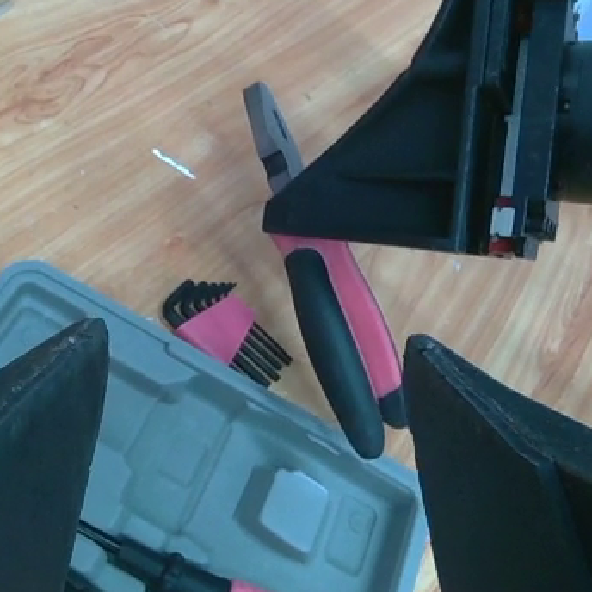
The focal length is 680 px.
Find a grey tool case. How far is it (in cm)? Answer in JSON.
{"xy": [217, 472], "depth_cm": 27.4}
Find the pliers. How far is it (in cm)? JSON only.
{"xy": [343, 326], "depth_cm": 25.1}
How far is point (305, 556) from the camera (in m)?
0.262
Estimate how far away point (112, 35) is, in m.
0.380
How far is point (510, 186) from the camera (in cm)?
21.4
